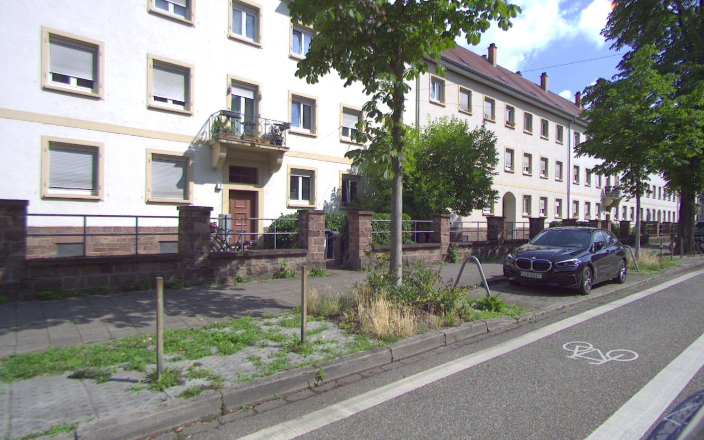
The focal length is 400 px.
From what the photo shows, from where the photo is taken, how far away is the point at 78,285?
6.86 meters

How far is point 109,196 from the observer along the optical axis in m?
12.5

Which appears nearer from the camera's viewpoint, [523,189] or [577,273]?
[577,273]

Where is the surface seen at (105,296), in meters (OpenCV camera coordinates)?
(-4.22, 1.25, 6.90)

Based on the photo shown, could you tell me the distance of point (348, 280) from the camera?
9397mm

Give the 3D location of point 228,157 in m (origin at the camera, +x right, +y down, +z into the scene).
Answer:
(-4.55, -2.23, 14.90)

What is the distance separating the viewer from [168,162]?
13.7 m

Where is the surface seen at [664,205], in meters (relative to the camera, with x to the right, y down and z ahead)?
(41.45, -1.86, 53.46)

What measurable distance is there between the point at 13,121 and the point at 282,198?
8.56 m

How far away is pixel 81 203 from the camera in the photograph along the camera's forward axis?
12.0 m

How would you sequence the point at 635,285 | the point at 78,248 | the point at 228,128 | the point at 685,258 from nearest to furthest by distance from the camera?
the point at 635,285, the point at 78,248, the point at 228,128, the point at 685,258

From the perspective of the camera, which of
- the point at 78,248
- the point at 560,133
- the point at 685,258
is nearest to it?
the point at 78,248

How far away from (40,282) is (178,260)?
85.1 inches

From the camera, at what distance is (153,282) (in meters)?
7.63

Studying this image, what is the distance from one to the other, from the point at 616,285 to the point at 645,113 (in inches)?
307

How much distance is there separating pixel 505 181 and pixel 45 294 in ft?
86.3

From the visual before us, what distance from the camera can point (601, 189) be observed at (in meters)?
39.1

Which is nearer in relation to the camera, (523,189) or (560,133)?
(523,189)

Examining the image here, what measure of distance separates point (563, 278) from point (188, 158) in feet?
39.3

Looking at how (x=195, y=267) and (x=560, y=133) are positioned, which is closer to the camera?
(x=195, y=267)

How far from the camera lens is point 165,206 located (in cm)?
1351

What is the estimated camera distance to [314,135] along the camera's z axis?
17.3m

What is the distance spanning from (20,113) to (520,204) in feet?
91.2
